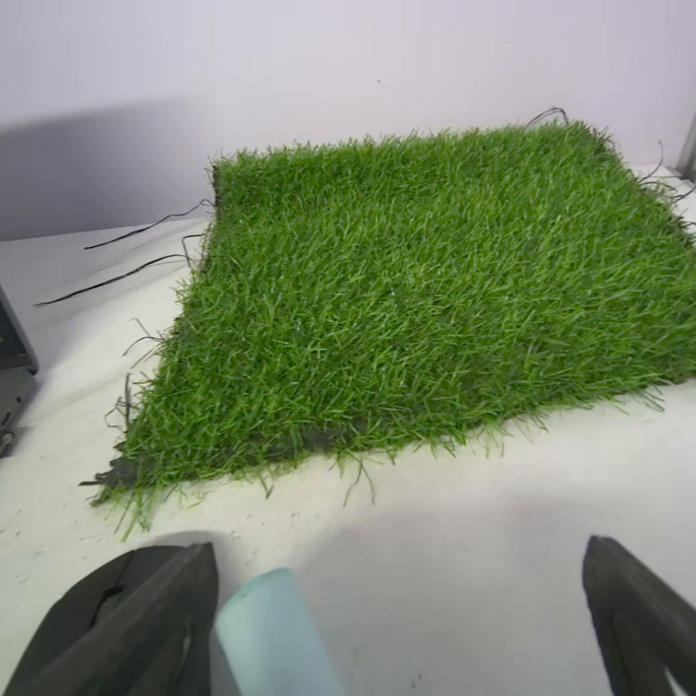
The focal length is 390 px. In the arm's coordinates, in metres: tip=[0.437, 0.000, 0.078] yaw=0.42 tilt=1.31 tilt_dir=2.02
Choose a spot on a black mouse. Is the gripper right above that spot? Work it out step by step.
Black mouse: at (121, 639)
Spot straight below the gripper: (411, 638)
Gap right in the picture ≈ -0.045 m
Gap up in the picture ≈ -0.020 m
Picture right, in the arm's axes = (cos(yaw), sin(yaw)) = (cos(0.42), sin(0.42)) = (0.913, 0.408)
Picture up, in the arm's axes = (-sin(yaw), cos(yaw)) = (-0.408, 0.913)
Move = gap right × picture right + gap up × picture up = -0.045 × (0.913, 0.408) + (-0.020) × (-0.408, 0.913) = (-0.033, -0.037) m
New position = tip + move = (0.437, 0.000) + (-0.033, -0.037) = (0.404, -0.037) m
Length of the move = √((-0.033)² + (-0.037)²) = 0.050 m
Lined up (within 0.02 m)? 0.050 ≥ 0.02, so no
